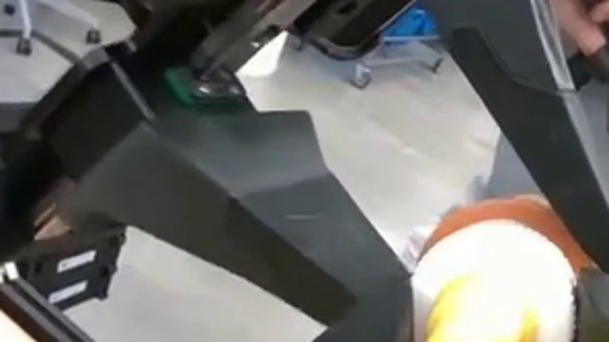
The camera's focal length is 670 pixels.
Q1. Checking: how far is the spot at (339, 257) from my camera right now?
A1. About 12.8 centimeters.

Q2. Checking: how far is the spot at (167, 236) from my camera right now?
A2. About 12.5 centimeters.

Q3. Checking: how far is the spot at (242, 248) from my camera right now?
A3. About 12.2 centimeters.

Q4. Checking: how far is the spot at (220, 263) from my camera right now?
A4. About 12.4 centimeters.

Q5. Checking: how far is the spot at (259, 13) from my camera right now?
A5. About 12.8 centimeters.

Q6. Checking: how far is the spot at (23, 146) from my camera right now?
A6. About 13.7 centimeters.

